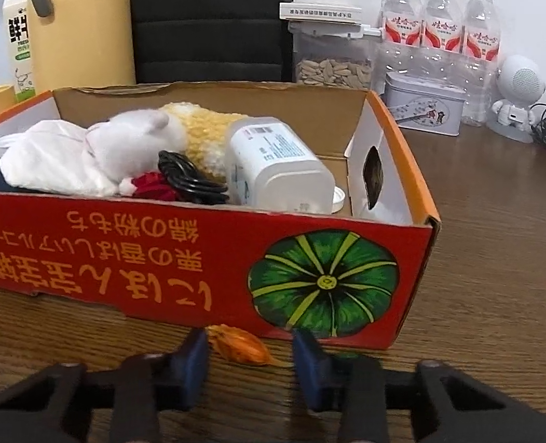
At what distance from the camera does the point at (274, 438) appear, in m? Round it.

0.13

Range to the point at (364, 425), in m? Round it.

0.06

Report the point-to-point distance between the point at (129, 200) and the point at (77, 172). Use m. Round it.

0.11

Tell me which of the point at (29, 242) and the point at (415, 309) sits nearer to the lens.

point at (29, 242)

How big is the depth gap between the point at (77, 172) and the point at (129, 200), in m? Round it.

0.08

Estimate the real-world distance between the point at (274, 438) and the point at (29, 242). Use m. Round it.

0.14

